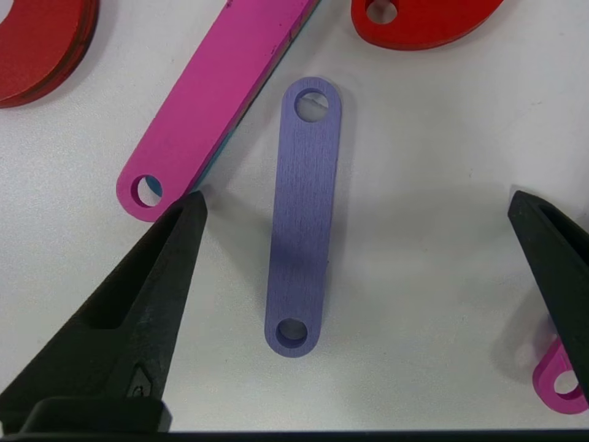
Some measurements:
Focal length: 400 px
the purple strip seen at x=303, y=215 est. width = 18 millimeters
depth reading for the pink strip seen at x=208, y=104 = 118 millimeters
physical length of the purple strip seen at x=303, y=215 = 88 millimeters
